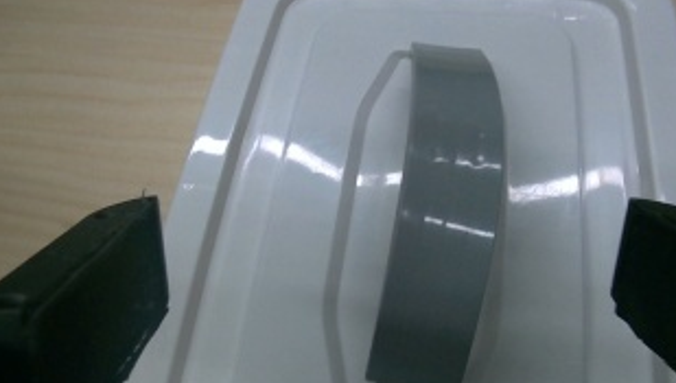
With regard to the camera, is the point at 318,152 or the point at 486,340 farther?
the point at 318,152

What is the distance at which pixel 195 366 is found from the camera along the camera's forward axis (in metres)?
0.156

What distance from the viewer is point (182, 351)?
0.159 meters

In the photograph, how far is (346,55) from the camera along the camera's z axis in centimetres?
19.6

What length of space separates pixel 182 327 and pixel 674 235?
14.2cm

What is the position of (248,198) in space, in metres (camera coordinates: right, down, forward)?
(-0.033, 0.002, 0.177)

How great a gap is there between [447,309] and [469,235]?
1.8 cm

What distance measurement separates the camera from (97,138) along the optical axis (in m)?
0.199

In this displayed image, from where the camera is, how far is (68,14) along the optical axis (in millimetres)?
233

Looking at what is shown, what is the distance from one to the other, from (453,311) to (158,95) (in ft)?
0.508

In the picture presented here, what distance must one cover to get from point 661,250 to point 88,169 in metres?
0.195

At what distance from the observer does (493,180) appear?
0.114 metres

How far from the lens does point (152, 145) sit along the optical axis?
0.194 metres

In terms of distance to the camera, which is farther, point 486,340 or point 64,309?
point 486,340

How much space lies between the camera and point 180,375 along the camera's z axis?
156 millimetres

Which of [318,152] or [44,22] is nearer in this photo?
[318,152]

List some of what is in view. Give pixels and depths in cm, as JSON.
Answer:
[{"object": "grey handle", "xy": [445, 215], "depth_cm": 11.2}]

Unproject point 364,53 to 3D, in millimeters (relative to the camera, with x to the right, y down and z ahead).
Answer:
(11, -57, 195)
